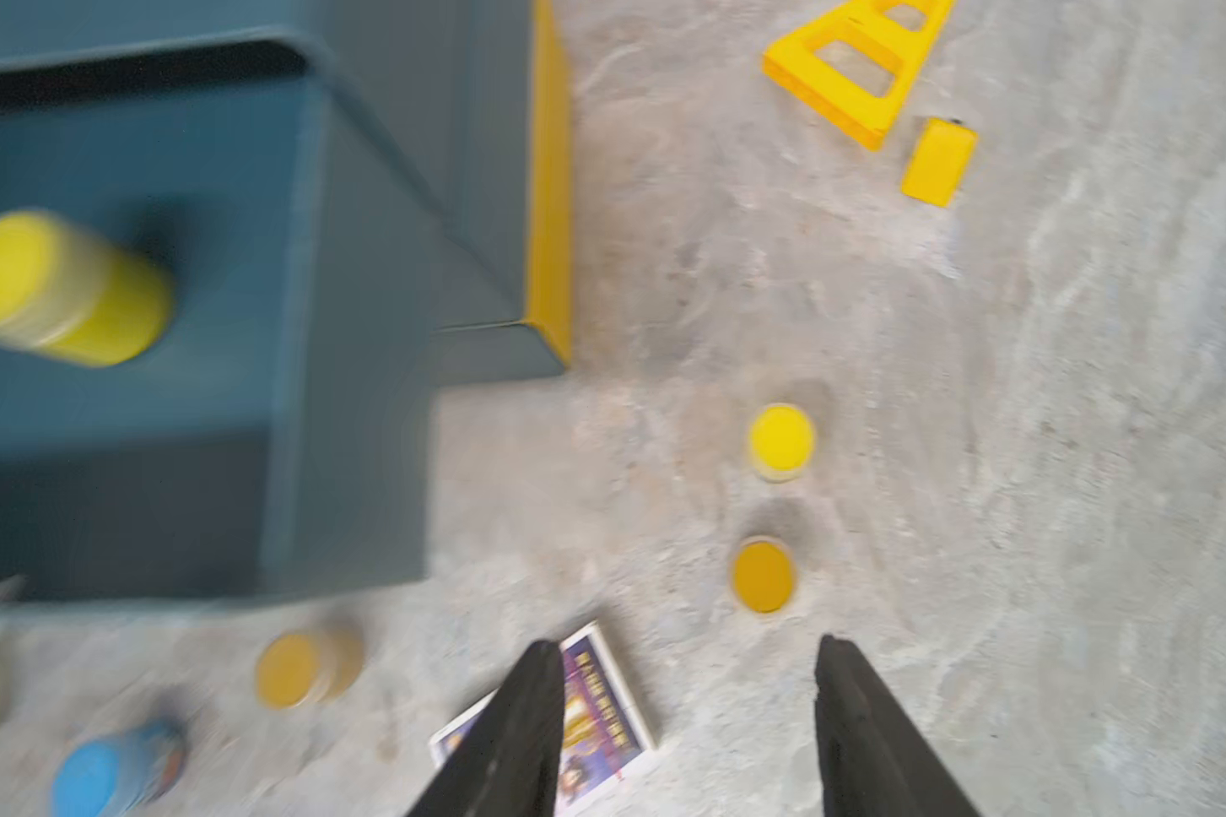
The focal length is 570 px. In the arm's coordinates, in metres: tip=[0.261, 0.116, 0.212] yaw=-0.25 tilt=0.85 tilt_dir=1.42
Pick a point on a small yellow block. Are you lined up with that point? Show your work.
Small yellow block: at (940, 164)
Where the gripper would land if lowered vertically: (735, 606)
Error right in the picture ≈ 0.127 m
Error up in the picture ≈ 0.229 m
Picture right, in the arm's axes = (cos(yaw), sin(yaw)) = (cos(-0.25), sin(-0.25)) = (0.969, -0.247)
Picture up, in the arm's axes = (-sin(yaw), cos(yaw)) = (0.247, 0.969)
Move = error right × picture right + error up × picture up = 0.127 × (0.969, -0.247) + 0.229 × (0.247, 0.969) = (0.180, 0.191) m
New position = tip + move = (0.261, 0.116) + (0.180, 0.191) = (0.441, 0.307) m
Distance to move = √(0.180² + 0.191²) = 0.262 m
Lined up (within 0.02 m)? 0.262 ≥ 0.02, so no
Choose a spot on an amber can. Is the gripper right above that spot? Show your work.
Amber can: at (764, 575)
Where the gripper would land if lowered vertically: (735, 606)
Error right in the picture ≈ 0.014 m
Error up in the picture ≈ 0.013 m
Picture right, in the arm's axes = (cos(yaw), sin(yaw)) = (cos(-0.25), sin(-0.25)) = (0.969, -0.247)
Picture up, in the arm's axes = (-sin(yaw), cos(yaw)) = (0.247, 0.969)
Move = error right × picture right + error up × picture up = 0.014 × (0.969, -0.247) + 0.013 × (0.247, 0.969) = (0.017, 0.009) m
New position = tip + move = (0.261, 0.116) + (0.017, 0.009) = (0.278, 0.125) m
Distance to move = √(0.017² + 0.009²) = 0.019 m
Lined up (within 0.02 m)? 0.019 < 0.02, so yes
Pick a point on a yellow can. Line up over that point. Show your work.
Yellow can: at (781, 440)
Where the gripper would land if lowered vertically: (735, 606)
Error right in the picture ≈ 0.026 m
Error up in the picture ≈ 0.074 m
Picture right, in the arm's axes = (cos(yaw), sin(yaw)) = (cos(-0.25), sin(-0.25)) = (0.969, -0.247)
Picture up, in the arm's axes = (-sin(yaw), cos(yaw)) = (0.247, 0.969)
Move = error right × picture right + error up × picture up = 0.026 × (0.969, -0.247) + 0.074 × (0.247, 0.969) = (0.043, 0.065) m
New position = tip + move = (0.261, 0.116) + (0.043, 0.065) = (0.304, 0.181) m
Distance to move = √(0.043² + 0.065²) = 0.078 m
Lined up before the move (within 0.02 m)? 0.078 ≥ 0.02, so no
